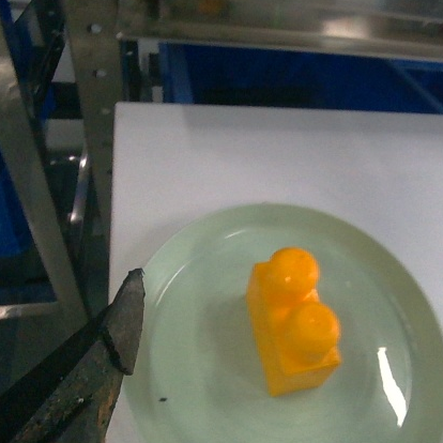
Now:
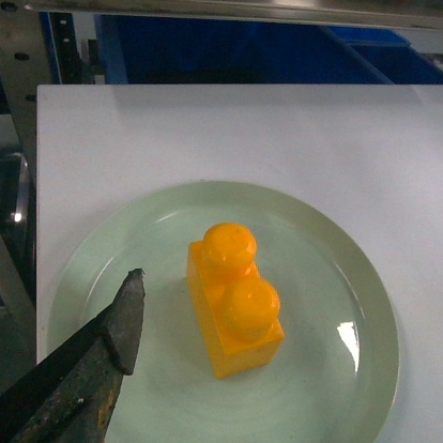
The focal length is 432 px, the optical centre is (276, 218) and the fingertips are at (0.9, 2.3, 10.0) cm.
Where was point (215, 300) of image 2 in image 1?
[276, 321]
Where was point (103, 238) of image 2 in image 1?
[171, 252]
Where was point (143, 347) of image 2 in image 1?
[202, 359]
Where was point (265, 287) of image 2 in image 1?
[327, 313]
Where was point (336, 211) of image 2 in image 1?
[391, 241]
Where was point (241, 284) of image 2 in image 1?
[304, 308]
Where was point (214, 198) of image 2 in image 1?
[277, 221]
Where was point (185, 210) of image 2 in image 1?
[248, 230]
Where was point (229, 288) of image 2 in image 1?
[293, 311]
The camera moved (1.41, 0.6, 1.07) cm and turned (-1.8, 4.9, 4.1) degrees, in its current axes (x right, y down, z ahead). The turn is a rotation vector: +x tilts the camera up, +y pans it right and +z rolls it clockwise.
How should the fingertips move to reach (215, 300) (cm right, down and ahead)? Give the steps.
Match in image 1: (276, 321)
Lens distortion: small
Without the rotation = (276, 321) rotated by (1.8, -4.9, -4.1) degrees = (246, 308)
Disparity in x = 246 − 215 = 31 px
Pixels from centre = 246 − 276 = -30 px
Depth = (focal length × move right − pixels from centre × move ahead) / disparity = (432 × 1.41 − (-30) × 1.07) / 31 = (609.12 − (-32.1)) / 31 = 641.22 / 31 = 20.7 cm
Right of the camera = (x − centre x) × depth / focal length = (215 − 276) × 20.7 / 432 = -2.9 cm
Down from the camera = (y − centre y) × depth / focal length = (300 − 218) × 20.7 / 432 = 3.9 cm
Offset = (right, down, depth) − fingertips = (-2.9, 3.9, 20.7) − (0.9, 2.3, 10.0) = (-3.8, 1.6, 10.7) cm
Between the fingers? no
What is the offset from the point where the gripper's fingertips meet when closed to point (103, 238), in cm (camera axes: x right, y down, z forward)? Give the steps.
Match in image 1: (171, 252)
Lens distortion: small
Without the rotation = (171, 252) rotated by (1.8, -4.9, -4.1) degrees = (134, 248)
Disparity in x = 134 − 103 = 31 px
Pixels from centre = 134 − 276 = -142 px
Depth = (focal length × move right − pixels from centre × move ahead) / disparity = (432 × 1.41 − (-142) × 1.07) / 31 = (609.12 − (-151.94)) / 31 = 761.06 / 31 = 24.6 cm
Right of the camera = (x − centre x) × depth / focal length = (103 − 276) × 24.6 / 432 = -9.9 cm
Down from the camera = (y − centre y) × depth / focal length = (238 − 218) × 24.6 / 432 = 1.1 cm
Offset = (right, down, depth) − fingertips = (-9.9, 1.1, 24.6) − (0.9, 2.3, 10.0) = (-10.8, -1.2, 14.6) cm
Between the fingers? no
